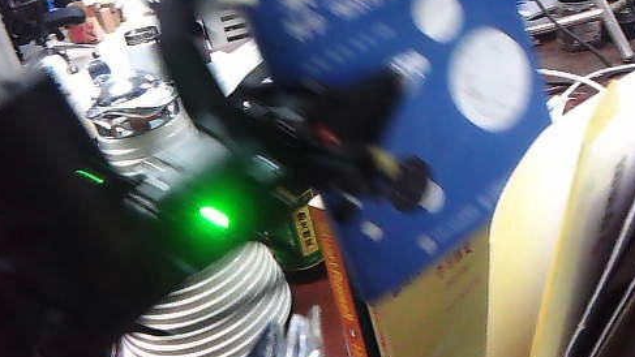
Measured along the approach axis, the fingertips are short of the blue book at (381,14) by 207 mm.
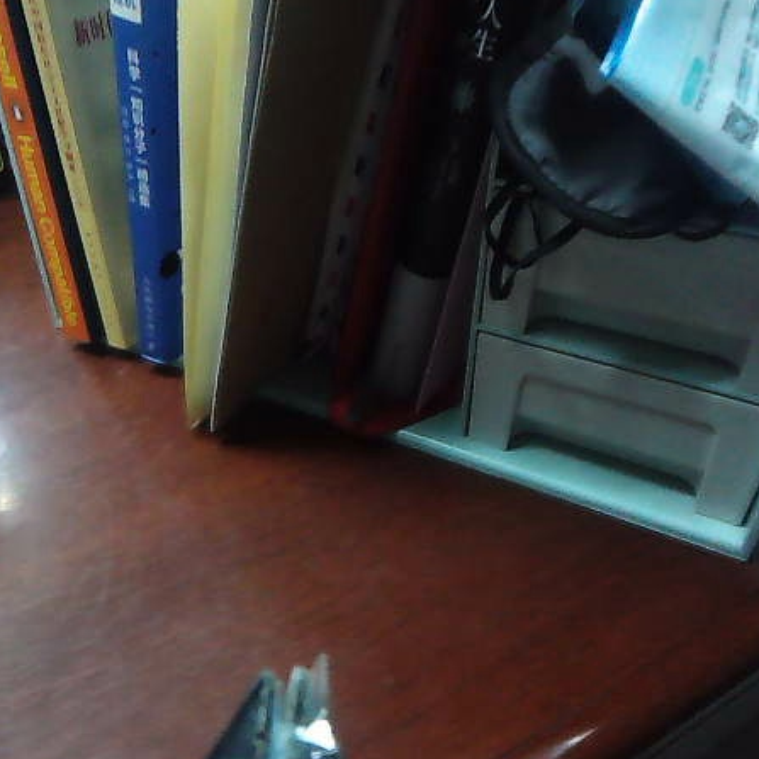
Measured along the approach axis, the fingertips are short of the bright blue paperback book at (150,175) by 265 mm.
